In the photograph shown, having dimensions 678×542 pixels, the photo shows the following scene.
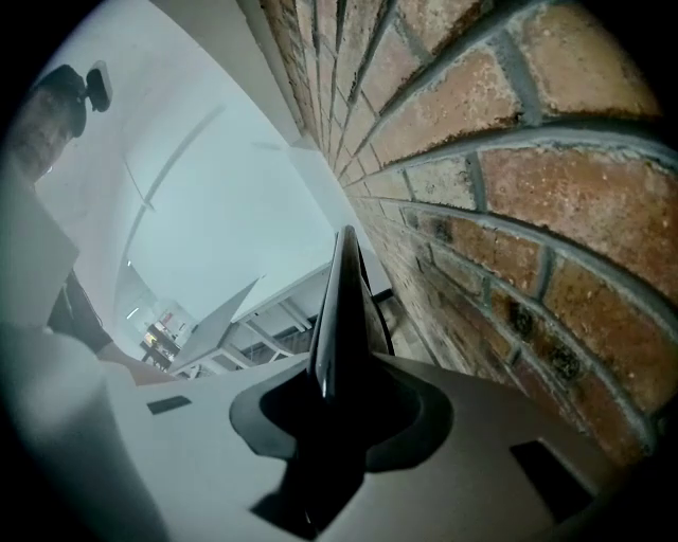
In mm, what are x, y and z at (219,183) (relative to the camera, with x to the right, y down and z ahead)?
(-912, -661, 915)

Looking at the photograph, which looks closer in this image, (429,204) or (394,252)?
(429,204)

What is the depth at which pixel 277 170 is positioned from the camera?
0.903 meters

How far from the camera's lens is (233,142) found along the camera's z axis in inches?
31.23

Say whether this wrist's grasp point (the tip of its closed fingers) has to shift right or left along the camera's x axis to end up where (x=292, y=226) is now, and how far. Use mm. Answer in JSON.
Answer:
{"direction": "left", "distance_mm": 351}

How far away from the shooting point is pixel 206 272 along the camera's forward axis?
3.978ft

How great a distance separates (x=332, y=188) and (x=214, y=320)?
1.353 meters

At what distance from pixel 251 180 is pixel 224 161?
0.284m

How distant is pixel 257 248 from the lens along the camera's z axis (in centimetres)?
114.8

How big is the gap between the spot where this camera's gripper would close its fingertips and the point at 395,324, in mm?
1121

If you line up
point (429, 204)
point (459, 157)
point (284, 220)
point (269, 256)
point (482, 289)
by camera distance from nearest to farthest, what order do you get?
point (459, 157), point (482, 289), point (429, 204), point (284, 220), point (269, 256)

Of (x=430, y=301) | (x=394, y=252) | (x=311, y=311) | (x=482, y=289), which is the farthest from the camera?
(x=311, y=311)

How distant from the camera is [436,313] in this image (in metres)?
0.350

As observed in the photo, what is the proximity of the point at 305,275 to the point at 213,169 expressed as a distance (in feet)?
3.642

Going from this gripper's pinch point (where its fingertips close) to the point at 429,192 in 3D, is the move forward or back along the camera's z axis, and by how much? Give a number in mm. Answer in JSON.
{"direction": "forward", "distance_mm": 44}

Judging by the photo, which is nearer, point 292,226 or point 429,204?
point 429,204

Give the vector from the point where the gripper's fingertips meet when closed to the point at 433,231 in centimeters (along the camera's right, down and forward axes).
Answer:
(12.4, -10.7, 8.1)

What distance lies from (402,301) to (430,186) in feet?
3.233

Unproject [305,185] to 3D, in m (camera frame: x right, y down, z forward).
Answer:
(-0.244, -0.565, 0.943)

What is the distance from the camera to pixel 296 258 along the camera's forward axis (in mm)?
1072

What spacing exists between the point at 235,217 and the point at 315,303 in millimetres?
995

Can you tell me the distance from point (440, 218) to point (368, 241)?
96.1cm

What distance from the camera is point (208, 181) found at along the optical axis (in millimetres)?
894

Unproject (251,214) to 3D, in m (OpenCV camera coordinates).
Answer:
(-0.667, -0.428, 1.031)

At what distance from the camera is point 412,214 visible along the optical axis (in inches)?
8.79

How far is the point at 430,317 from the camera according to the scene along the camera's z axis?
17.14 inches

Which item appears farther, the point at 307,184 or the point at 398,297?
the point at 398,297
